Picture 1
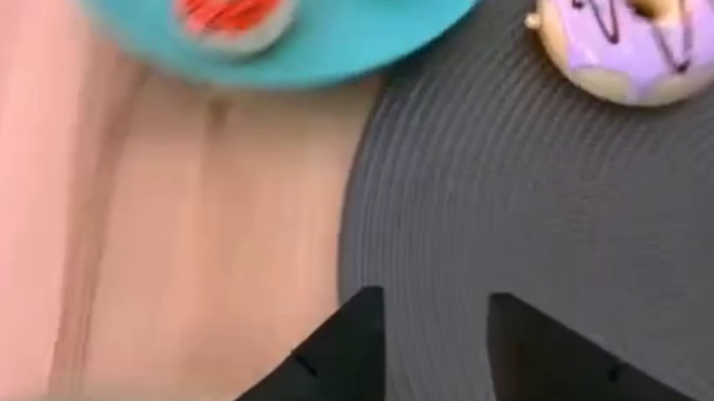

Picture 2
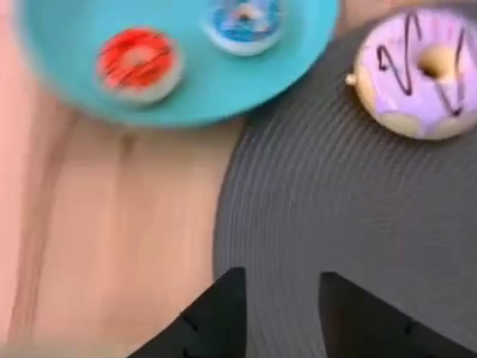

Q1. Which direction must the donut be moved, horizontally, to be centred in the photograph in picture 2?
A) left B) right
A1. A)

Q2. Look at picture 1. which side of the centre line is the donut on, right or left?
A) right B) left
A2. A)

